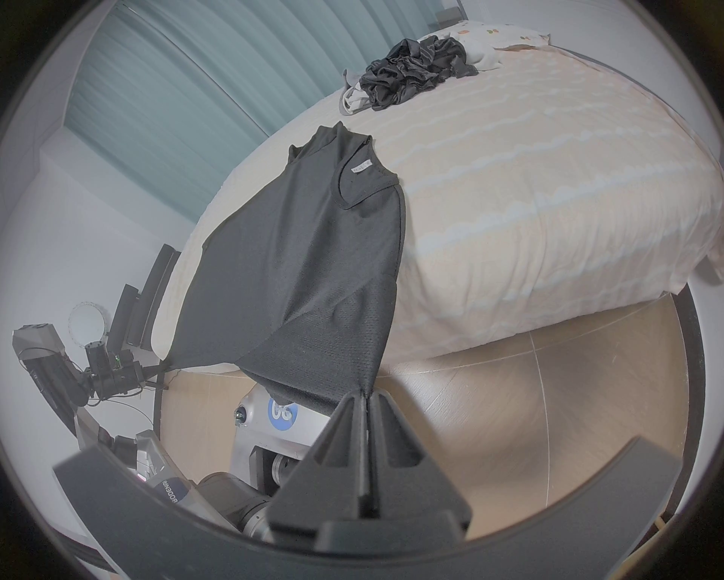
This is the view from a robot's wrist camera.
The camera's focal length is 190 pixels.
Operator: How far is the surface at [451, 164] from where the picture was taken?
Robot: approximately 18.6 cm
Operator: how far away is the surface at [505, 266] from the camera in this shot
Robot: approximately 14.0 cm
Operator: i need the depth for the surface at [438, 138]
Robot: approximately 21.6 cm
Operator: Range to the surface at [384, 199]?
Robot: approximately 20.3 cm
Operator: the depth at the surface at [385, 272]?
Robot: approximately 15.7 cm
Operator: More than 50 cm between the camera and the surface at [397, 195]?
Robot: no
Operator: What depth would a depth sensor at the camera report for the surface at [397, 166]?
Robot: approximately 22.8 cm
Operator: Could you tell me how far apart the surface at [384, 199] and the surface at [451, 164] really are?
Robot: approximately 8.9 cm
